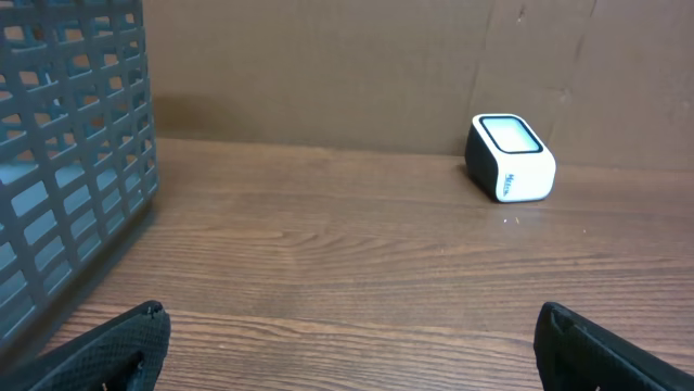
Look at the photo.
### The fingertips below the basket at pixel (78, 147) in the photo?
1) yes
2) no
1)

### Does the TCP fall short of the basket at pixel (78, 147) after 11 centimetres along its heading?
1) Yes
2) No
1)

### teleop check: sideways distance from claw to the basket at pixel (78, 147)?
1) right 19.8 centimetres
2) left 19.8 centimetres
2)

